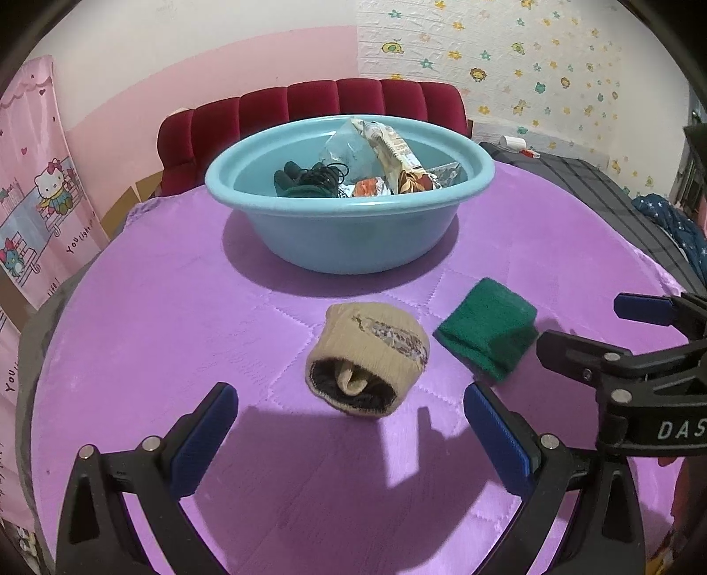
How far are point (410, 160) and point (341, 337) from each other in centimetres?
19.4

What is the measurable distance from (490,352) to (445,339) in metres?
0.035

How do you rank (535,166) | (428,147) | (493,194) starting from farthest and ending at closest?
(535,166) → (493,194) → (428,147)

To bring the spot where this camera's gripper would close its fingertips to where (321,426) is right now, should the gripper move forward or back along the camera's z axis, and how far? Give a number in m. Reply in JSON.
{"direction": "forward", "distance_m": 0.026}

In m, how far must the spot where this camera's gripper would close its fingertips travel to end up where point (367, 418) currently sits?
0.046

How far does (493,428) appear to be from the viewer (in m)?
0.079

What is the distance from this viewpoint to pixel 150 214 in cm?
33.4

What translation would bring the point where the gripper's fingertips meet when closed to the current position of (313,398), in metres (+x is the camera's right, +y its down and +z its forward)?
(-0.023, 0.025, 0.038)

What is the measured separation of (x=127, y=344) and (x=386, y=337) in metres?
0.232

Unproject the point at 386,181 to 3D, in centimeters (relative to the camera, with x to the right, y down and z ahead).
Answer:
(3.8, -12.6, 25.2)

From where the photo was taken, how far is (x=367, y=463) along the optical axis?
14.0 cm

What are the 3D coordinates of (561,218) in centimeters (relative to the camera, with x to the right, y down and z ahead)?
(30.6, -12.6, 28.7)

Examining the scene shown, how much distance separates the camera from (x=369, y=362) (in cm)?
13.0

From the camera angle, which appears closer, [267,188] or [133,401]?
[133,401]

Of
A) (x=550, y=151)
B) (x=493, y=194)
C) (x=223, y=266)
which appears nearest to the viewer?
(x=223, y=266)

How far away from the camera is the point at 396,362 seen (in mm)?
137

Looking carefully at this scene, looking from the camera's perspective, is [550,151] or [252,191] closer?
[252,191]

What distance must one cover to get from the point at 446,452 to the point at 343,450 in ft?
0.205

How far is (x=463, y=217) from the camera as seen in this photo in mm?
291

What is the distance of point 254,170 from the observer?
0.872 feet

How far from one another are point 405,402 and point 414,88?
1.138 meters

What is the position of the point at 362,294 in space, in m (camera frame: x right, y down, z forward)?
(0.011, -0.010, 0.224)

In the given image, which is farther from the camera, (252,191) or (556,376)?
(252,191)

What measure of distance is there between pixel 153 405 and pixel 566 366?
25.9 cm

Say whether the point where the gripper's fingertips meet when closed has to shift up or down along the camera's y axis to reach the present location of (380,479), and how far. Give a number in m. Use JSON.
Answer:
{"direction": "down", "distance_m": 0.065}

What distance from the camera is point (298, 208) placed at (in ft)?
0.462

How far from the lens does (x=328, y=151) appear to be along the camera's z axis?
0.276 meters
